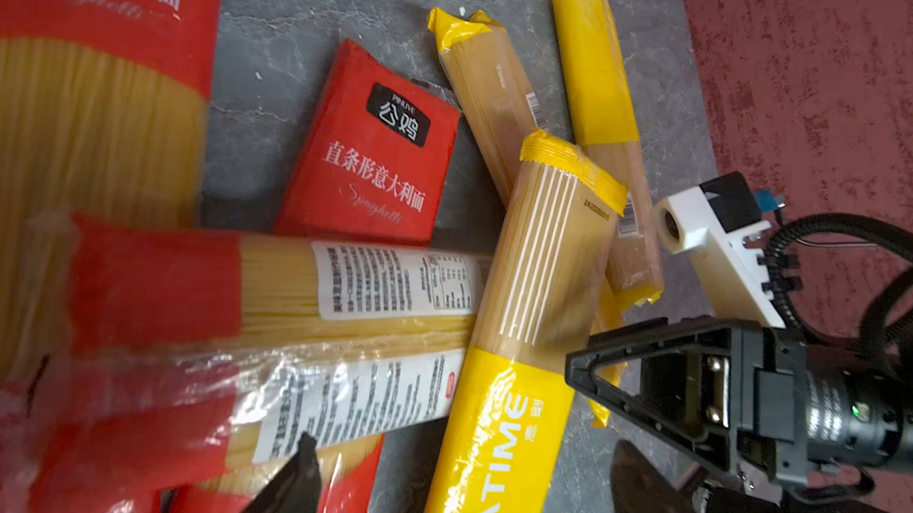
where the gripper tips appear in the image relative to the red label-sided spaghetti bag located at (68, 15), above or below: below
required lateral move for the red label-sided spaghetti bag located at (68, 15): left
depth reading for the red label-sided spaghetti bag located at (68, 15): 14.7 centimeters
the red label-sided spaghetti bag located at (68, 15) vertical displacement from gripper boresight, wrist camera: 9.1 centimeters up
